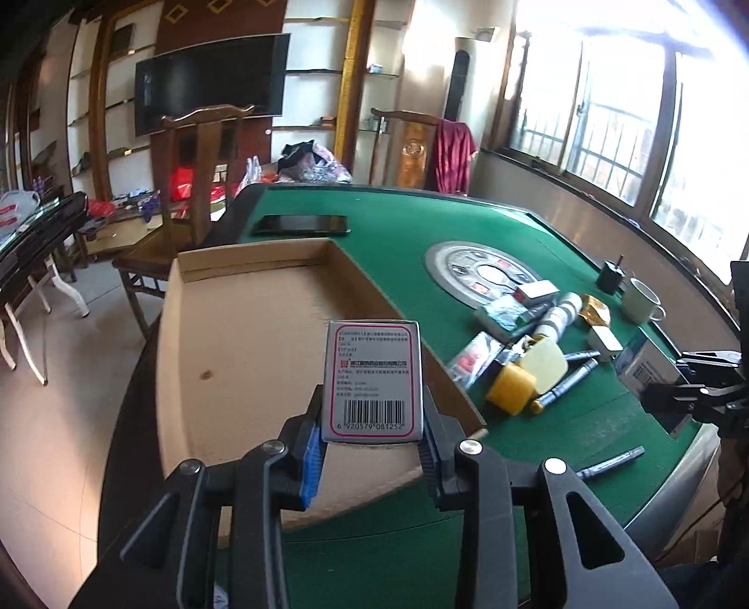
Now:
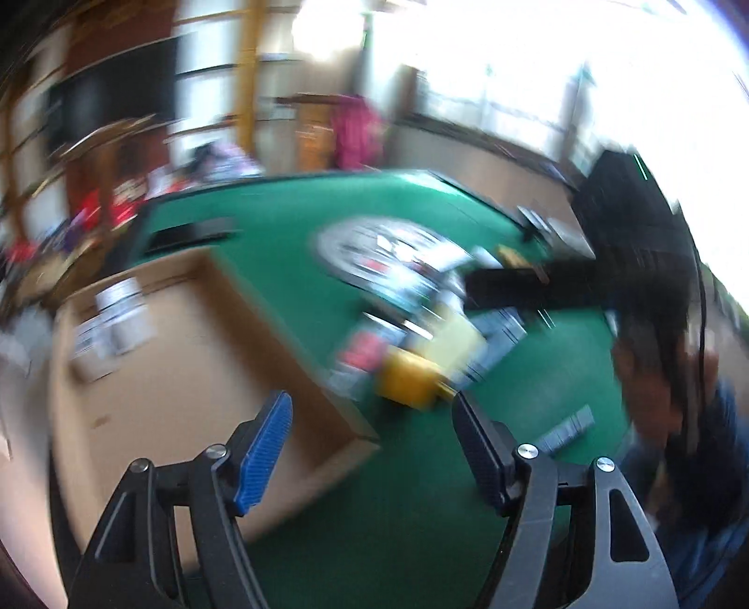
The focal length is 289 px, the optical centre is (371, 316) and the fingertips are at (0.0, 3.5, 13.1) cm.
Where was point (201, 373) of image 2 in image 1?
[320, 353]
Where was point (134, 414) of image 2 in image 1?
[244, 377]
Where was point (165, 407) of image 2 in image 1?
[280, 377]
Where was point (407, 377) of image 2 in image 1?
[515, 387]
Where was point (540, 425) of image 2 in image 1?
[602, 453]
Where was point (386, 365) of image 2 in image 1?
[494, 375]
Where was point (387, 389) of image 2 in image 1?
[496, 395]
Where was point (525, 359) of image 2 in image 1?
[597, 390]
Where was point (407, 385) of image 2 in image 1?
[514, 393]
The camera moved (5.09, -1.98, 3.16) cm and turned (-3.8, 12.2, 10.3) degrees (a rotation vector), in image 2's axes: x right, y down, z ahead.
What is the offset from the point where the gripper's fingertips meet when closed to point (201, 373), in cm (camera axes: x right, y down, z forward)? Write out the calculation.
In image 1: (320, 353)
Lens distortion: too large to triangulate
Estimated depth ≈ 21.1 cm
Right of the camera ≈ -14.4 cm
Down from the camera ≈ 4.8 cm
Offset = (right, down, depth) - fingertips = (-14.4, 4.8, 21.1) - (0.0, 3.5, 13.1) = (-14.4, 1.3, 8.0) cm
Between the fingers? no
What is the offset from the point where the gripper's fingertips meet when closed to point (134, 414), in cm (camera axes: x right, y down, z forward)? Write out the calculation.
In image 1: (244, 377)
Lens distortion: too large to triangulate
Estimated depth ≈ 16.3 cm
Right of the camera ≈ -19.0 cm
Down from the camera ≈ 7.8 cm
Offset = (right, down, depth) - fingertips = (-19.0, 7.8, 16.3) - (0.0, 3.5, 13.1) = (-19.0, 4.3, 3.2) cm
Between the fingers? no
